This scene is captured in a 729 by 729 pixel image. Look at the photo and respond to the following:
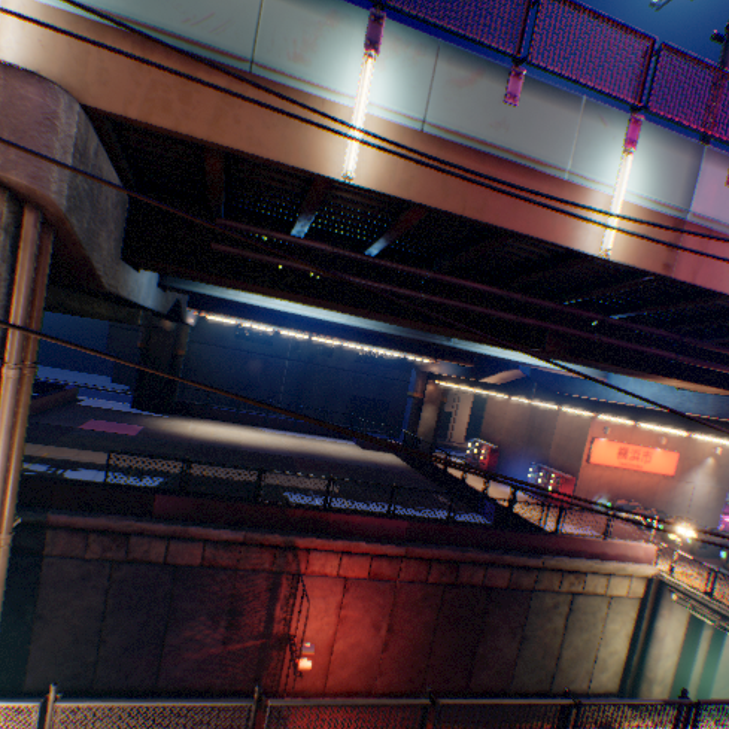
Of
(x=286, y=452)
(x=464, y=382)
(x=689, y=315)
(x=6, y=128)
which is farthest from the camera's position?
(x=464, y=382)

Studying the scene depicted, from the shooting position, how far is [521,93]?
862 centimetres

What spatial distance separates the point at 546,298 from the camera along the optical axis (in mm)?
13000

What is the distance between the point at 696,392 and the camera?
1633 centimetres

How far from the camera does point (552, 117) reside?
8.81 m

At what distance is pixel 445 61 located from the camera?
823 cm

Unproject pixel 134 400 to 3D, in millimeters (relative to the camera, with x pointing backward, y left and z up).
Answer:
(-34848, 17147, -2815)

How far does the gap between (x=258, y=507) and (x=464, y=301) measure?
32.3 feet

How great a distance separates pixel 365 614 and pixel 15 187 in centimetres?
1683

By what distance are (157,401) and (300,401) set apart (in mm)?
18891

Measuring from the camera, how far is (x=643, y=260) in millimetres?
9552

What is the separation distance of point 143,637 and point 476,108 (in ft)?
58.1

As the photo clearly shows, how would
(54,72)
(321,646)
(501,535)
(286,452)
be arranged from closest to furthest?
(54,72) < (321,646) < (501,535) < (286,452)

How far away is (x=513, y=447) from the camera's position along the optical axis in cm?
3599

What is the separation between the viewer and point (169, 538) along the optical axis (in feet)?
50.1

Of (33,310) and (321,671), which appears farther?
(321,671)

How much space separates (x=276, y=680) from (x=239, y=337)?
35827 millimetres

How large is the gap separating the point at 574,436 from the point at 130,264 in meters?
27.5

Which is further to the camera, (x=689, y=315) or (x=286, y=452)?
(x=286, y=452)

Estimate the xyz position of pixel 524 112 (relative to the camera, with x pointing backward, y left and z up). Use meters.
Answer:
(-8.66, -2.71, 4.25)

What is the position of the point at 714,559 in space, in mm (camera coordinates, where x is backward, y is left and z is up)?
(-24300, -17908, -10122)

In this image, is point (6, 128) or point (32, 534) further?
point (32, 534)

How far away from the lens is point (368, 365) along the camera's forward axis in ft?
168
